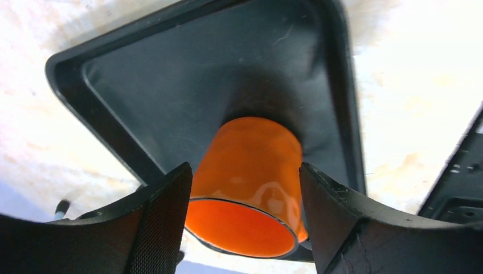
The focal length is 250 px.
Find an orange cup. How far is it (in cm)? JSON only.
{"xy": [244, 217], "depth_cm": 20.8}
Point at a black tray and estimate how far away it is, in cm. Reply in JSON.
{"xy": [215, 61], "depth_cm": 18.1}
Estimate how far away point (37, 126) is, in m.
0.308
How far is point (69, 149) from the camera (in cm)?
33.0
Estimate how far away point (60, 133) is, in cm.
30.7
